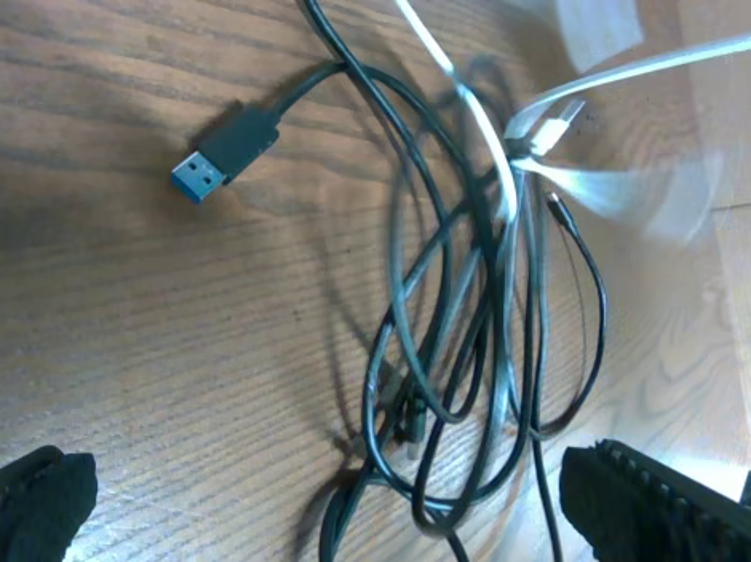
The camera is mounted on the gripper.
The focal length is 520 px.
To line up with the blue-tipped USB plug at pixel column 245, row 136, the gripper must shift left.
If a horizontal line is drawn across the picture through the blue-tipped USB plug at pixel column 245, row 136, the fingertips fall below it.
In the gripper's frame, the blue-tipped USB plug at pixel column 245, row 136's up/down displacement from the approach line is 41 millimetres up.
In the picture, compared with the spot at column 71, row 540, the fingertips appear higher.
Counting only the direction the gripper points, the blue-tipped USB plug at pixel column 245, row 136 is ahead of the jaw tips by 108 millimetres.
